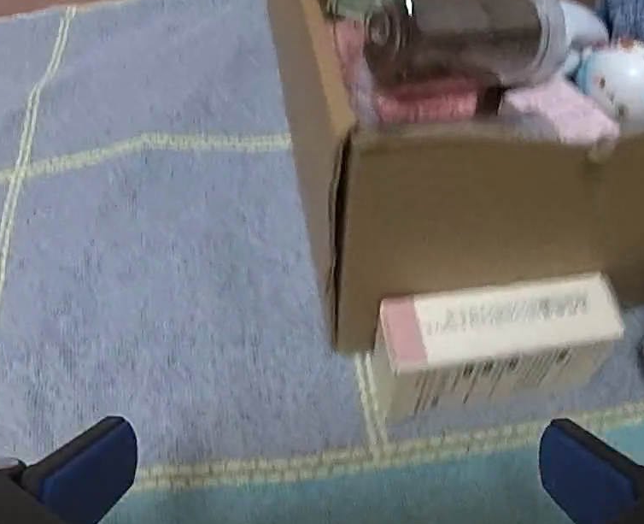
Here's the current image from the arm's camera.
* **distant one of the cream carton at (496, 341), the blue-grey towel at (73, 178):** the blue-grey towel
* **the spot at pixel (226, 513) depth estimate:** 0.188 m
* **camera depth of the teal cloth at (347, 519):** 0.189 m
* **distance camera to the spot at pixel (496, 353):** 0.182 m
